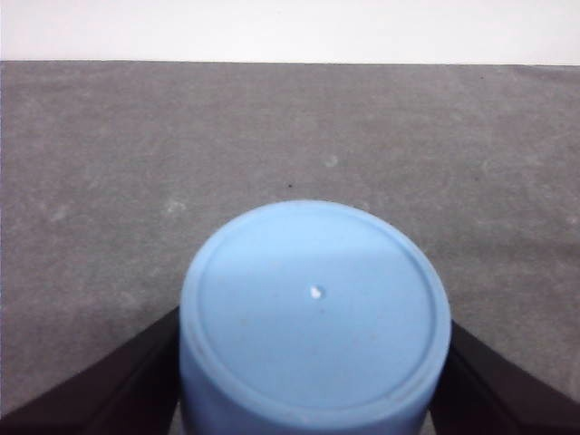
What's the range from the camera to the spot at pixel (x=50, y=229) in cm? Answer: Approx. 23.8 centimeters
Give the 3D distance separating the spot at pixel (x=32, y=256) and the spot at pixel (x=321, y=295). I need it in cm. Answer: Approx. 20.3 centimeters
Which is nearer to the camera, would you say: the spot at pixel (x=321, y=295) or the spot at pixel (x=139, y=176)? Answer: The spot at pixel (x=321, y=295)
Next, the distance between the spot at pixel (x=50, y=229) and the spot at pixel (x=139, y=176). I need it in cm. Answer: Approx. 6.2 centimeters
Depth estimate for the spot at pixel (x=154, y=317), please. I need it in cm. Answer: Approx. 20.3 centimeters
The spot at pixel (x=32, y=256) is how far from the camera in cm? Answer: Approx. 22.3 centimeters
